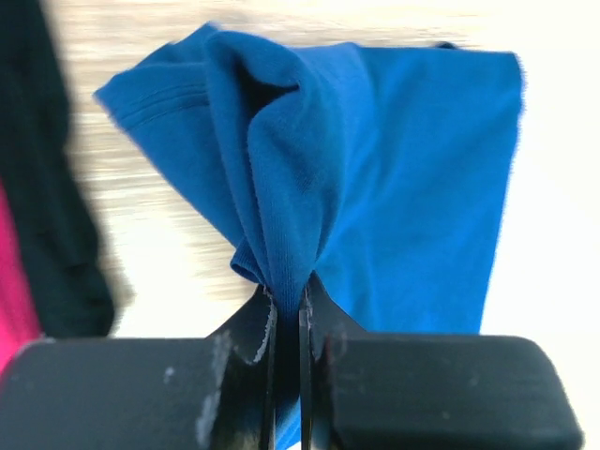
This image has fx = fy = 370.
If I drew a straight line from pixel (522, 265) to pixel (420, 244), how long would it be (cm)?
Approximately 10 cm
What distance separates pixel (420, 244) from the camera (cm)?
Approximately 24 cm
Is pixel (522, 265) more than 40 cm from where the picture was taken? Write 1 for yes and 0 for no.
0
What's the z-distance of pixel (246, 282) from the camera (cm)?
Approximately 25 cm
